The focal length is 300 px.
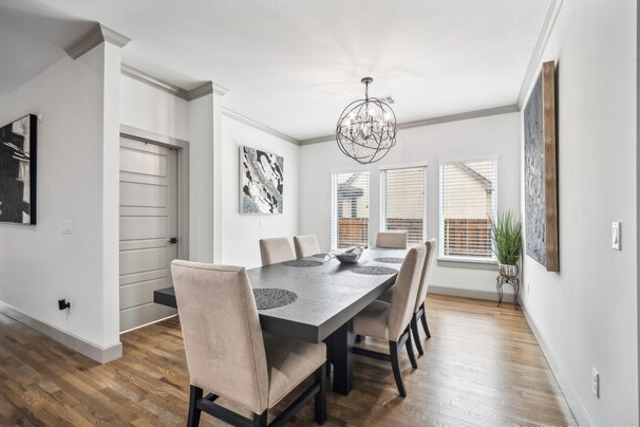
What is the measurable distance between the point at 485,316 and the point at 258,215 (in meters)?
3.26

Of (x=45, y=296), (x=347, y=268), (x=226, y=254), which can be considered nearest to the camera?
(x=347, y=268)

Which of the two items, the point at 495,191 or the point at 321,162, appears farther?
the point at 321,162

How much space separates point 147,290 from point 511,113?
4.89 m

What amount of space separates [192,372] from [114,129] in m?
2.06

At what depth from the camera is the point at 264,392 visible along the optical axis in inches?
48.5

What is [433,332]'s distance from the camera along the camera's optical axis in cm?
297

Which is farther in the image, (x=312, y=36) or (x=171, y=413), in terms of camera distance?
(x=312, y=36)

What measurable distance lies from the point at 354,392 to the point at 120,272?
8.08 ft

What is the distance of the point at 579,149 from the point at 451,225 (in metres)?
2.77

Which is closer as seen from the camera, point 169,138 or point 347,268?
point 347,268

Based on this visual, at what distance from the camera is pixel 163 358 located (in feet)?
7.88

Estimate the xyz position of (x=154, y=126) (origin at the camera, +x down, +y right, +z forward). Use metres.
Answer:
(-0.91, -1.73, 3.15)

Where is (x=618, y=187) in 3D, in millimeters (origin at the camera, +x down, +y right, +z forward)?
(-102, 1182, 1210)

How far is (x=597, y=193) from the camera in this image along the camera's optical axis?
143cm

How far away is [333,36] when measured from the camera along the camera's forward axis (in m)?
2.48

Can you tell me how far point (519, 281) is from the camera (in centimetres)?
381

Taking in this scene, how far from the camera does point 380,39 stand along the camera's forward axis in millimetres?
2516

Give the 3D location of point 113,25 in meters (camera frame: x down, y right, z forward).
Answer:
(-1.44, -1.59, 2.33)

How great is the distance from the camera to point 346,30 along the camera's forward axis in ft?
7.86

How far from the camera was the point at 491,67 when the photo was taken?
9.88ft

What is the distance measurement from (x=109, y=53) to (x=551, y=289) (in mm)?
3919

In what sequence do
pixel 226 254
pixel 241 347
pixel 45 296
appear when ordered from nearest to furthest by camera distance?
pixel 241 347
pixel 45 296
pixel 226 254
